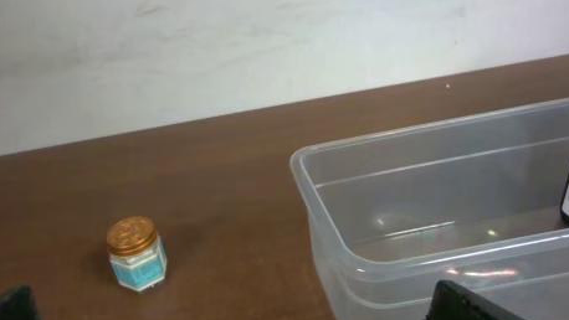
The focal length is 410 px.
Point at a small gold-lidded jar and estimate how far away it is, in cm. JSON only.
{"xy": [138, 258], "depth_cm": 31.5}
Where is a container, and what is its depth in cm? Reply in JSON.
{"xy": [432, 196], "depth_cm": 33.3}
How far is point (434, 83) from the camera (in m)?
0.613
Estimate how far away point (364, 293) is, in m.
0.206
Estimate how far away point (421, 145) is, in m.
0.309
